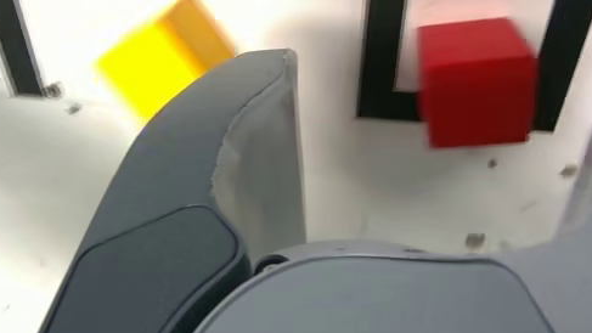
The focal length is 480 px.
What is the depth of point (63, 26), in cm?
23.8
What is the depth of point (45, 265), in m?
0.337
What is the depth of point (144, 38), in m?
0.191
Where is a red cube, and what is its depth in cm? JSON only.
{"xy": [478, 63], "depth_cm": 17.8}
